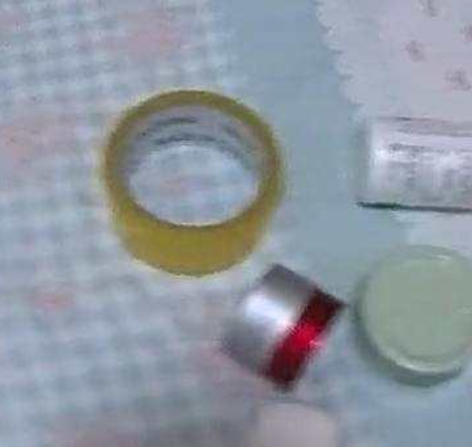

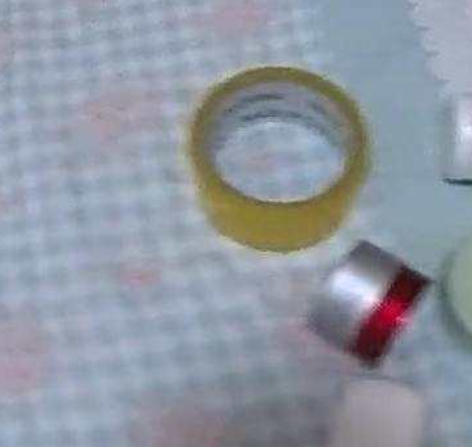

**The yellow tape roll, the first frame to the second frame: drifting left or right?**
Right

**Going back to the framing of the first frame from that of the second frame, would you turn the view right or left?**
Right

